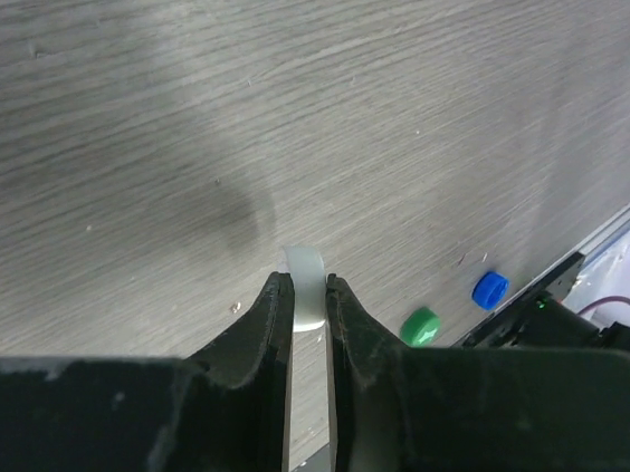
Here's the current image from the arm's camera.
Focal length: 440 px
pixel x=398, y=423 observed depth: 4.1 cm
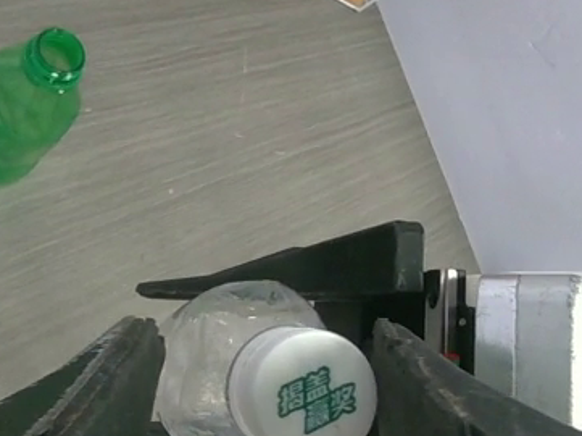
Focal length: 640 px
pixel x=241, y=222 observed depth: 56.8 cm
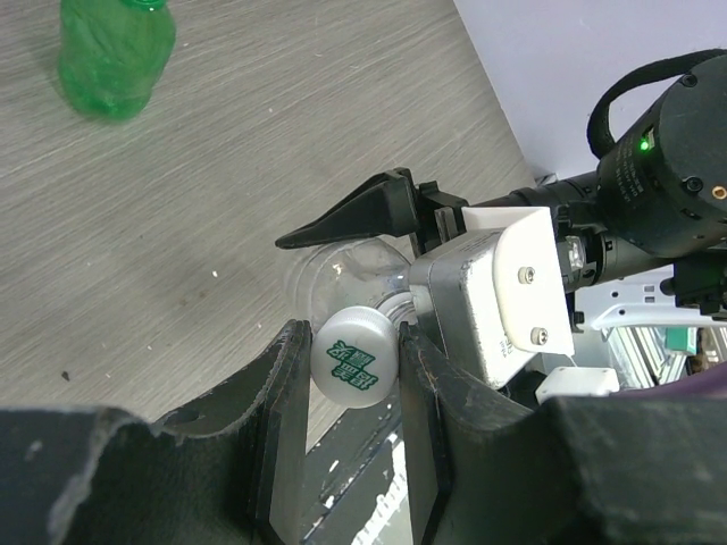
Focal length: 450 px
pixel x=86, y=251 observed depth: 33.3 cm
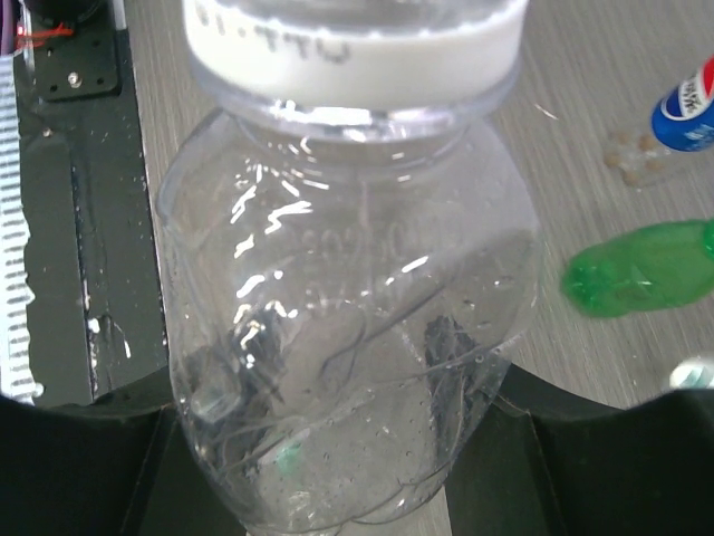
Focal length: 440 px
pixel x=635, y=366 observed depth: 36.7 cm
